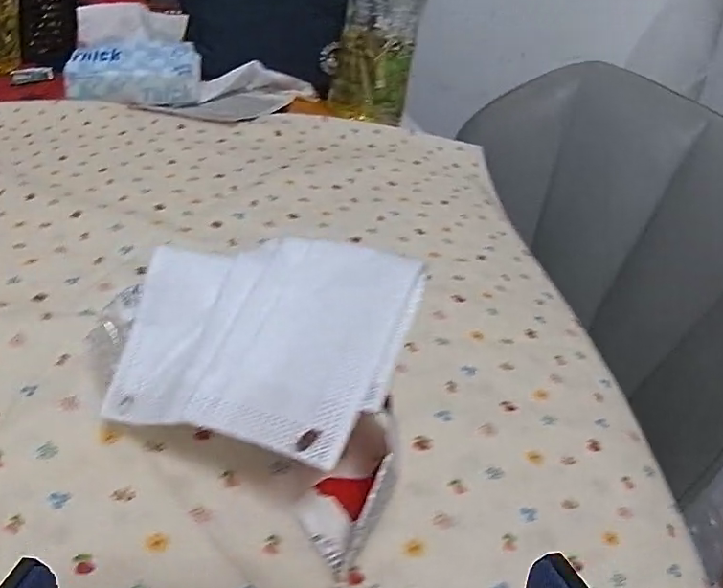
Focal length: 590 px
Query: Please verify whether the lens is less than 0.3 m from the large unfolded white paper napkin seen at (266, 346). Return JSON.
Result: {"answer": true}
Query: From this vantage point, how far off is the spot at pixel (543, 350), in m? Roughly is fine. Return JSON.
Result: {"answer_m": 0.32}
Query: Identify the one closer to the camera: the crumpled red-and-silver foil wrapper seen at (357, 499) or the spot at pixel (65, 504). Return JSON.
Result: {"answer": "spot at pixel (65, 504)"}
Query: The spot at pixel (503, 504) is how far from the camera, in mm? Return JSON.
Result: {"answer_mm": 220}
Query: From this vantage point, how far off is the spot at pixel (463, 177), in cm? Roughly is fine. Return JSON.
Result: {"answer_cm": 56}
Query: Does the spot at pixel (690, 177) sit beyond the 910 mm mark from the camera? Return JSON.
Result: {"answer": false}
